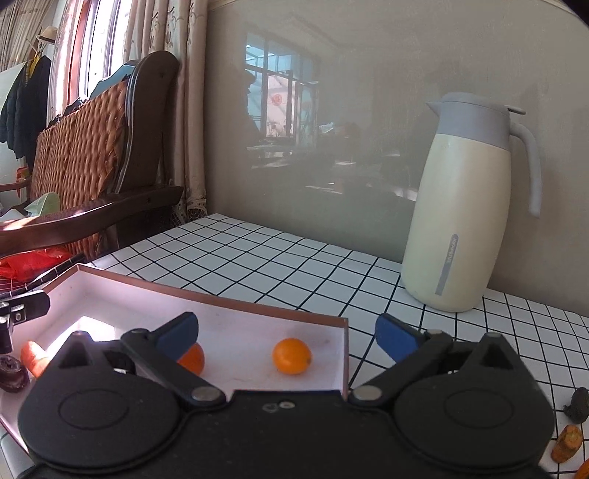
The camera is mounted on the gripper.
> distance from camera to the small orange near column 292, row 356?
A) 21.8 cm B) 14.7 cm
A) 21.8 cm
> Estimate depth: the cream thermos jug near column 468, row 206.
A) 26.3 cm B) 59.1 cm C) 88.6 cm D) 39.4 cm
A) 26.3 cm
> Can you see whether pixel column 73, row 157 or pixel column 482, row 230 is farther from the camera?
A) pixel column 73, row 157 B) pixel column 482, row 230
A) pixel column 73, row 157
> does pixel column 165, row 165 sit further than 30 cm away from the lens
A) No B) Yes
B) Yes
